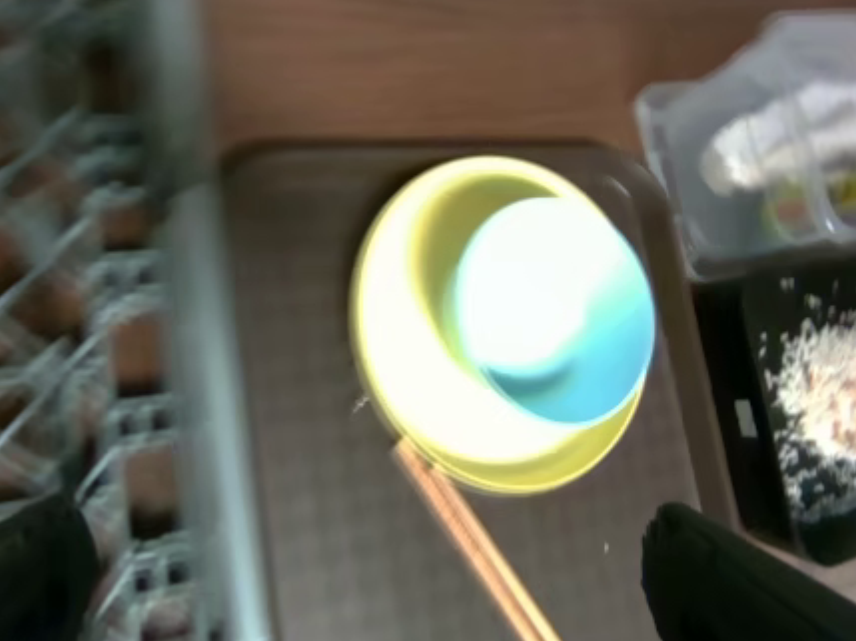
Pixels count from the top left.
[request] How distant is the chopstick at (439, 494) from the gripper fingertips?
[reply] About 26.2 cm.
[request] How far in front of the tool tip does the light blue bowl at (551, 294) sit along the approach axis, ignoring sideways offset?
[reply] Approximately 28.4 cm.
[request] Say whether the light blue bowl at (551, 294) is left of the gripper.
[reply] No
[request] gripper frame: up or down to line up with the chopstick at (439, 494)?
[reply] Down.
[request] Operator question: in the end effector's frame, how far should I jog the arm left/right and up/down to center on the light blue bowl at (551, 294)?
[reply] 11.1 cm to the right, then 9.6 cm down.
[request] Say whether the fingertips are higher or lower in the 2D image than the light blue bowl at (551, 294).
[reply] Lower.
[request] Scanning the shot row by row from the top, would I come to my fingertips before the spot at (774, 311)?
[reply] No.
